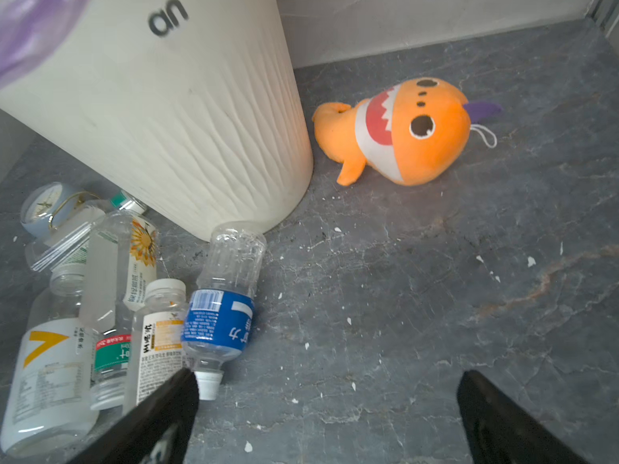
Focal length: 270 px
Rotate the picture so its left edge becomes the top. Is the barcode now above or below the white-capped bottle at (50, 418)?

below

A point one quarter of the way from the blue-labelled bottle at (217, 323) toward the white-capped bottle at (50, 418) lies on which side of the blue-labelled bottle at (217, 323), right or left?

left

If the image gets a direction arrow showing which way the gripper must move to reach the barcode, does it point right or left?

left

